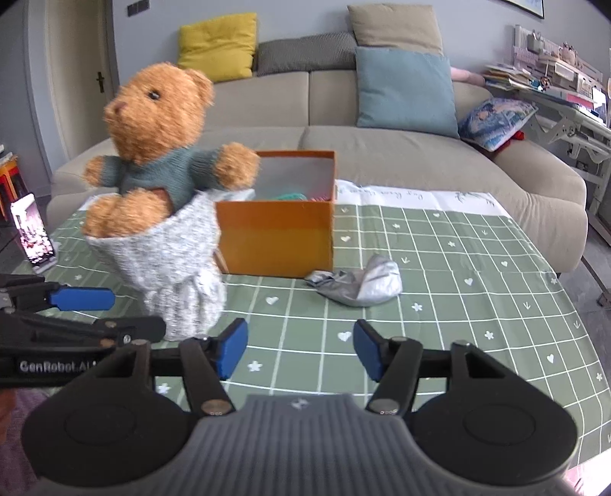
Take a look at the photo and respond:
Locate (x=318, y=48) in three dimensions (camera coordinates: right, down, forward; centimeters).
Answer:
(7.8, -97.5, 107.7)

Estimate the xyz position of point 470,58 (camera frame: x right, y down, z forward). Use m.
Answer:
(0.890, -1.048, 1.038)

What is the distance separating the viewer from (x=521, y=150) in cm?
77.1

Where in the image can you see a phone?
(33, 233)

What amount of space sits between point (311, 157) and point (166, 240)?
1.124ft

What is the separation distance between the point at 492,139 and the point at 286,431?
1.162 meters

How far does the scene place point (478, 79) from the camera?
1.054 m

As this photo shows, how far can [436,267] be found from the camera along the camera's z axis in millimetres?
399

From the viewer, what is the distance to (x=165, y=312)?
11.14 inches

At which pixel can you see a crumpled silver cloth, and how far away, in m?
[363, 286], 0.335 m

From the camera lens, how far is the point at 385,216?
52.0cm

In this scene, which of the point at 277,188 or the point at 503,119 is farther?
the point at 503,119

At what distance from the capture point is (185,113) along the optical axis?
231mm

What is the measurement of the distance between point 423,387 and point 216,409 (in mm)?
261

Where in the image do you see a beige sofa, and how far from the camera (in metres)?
(382,149), 0.806 metres

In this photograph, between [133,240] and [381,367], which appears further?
[133,240]

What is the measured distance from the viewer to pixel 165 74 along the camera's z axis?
0.209 meters

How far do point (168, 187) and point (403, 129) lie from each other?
1.047 meters

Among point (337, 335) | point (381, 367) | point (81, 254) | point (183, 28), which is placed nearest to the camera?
point (381, 367)

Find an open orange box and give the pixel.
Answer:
(283, 233)

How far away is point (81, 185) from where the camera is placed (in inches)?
31.76
